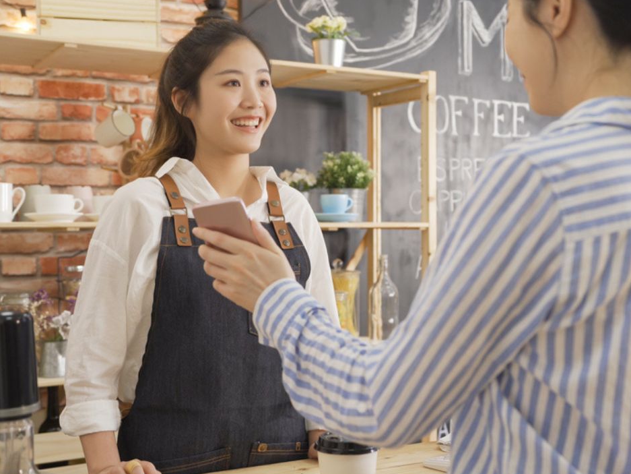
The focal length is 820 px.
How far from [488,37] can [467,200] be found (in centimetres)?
323

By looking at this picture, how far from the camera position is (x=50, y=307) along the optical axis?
274cm

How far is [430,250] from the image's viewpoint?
3287mm

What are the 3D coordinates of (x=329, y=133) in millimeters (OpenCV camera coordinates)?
(60, -439, 3473)

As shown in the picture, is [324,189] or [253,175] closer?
[253,175]

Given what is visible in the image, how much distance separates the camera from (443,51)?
3739 millimetres

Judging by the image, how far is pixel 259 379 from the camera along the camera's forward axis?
1870mm

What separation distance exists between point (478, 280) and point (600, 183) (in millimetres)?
149

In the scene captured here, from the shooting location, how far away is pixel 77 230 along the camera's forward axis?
2946mm

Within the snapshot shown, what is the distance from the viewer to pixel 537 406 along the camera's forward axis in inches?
32.3

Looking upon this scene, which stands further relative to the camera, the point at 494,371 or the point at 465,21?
the point at 465,21

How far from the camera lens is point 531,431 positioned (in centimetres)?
82

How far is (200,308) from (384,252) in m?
1.82

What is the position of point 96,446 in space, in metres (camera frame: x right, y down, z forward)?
(-0.45, 0.43, 1.71)

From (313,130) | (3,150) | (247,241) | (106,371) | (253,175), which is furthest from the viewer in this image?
(313,130)

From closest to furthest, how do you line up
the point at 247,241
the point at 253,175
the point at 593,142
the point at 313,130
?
1. the point at 593,142
2. the point at 247,241
3. the point at 253,175
4. the point at 313,130

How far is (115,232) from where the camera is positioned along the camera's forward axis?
5.85ft

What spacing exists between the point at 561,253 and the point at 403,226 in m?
2.43

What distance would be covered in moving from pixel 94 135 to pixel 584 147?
2418 mm

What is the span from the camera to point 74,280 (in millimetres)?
2818

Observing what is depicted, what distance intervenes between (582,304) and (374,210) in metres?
2.73

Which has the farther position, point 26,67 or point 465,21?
point 465,21

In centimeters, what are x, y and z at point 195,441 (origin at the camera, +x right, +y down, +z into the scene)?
(-26, 45, 181)
